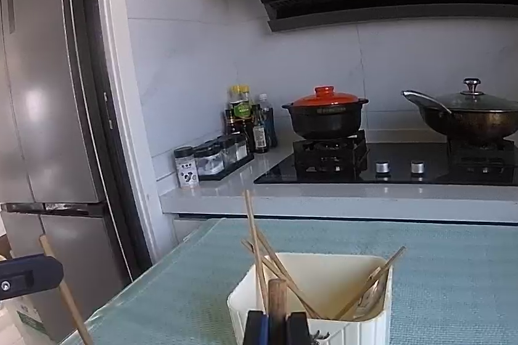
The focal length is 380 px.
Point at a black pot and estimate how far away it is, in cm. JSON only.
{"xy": [333, 121], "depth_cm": 100.7}
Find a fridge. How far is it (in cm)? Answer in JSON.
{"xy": [39, 143], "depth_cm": 107.4}
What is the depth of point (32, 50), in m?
0.932
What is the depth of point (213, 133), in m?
1.250
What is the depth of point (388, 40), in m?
1.135
